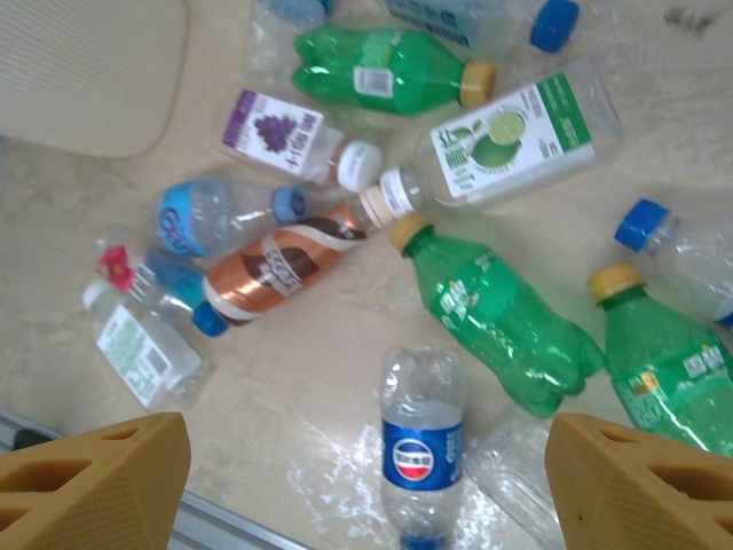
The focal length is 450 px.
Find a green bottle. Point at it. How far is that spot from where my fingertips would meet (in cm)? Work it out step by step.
Where the fingertips would meet: pixel (367, 434), depth ≈ 9.4 cm
Green bottle: pixel (543, 358), depth ≈ 27.0 cm
Forward = object depth - fingertip depth = 27.0 - 9.4 = 17.6 cm
Right of the fingertips ≈ 10.7 cm
Down from the fingertips ≈ 1.8 cm
Total distance = √(forward² + right² + down²) = √(17.6² + 10.7² + 1.8²) = 20.7 cm
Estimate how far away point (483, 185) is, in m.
0.302
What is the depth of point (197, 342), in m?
0.447
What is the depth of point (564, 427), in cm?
8.7
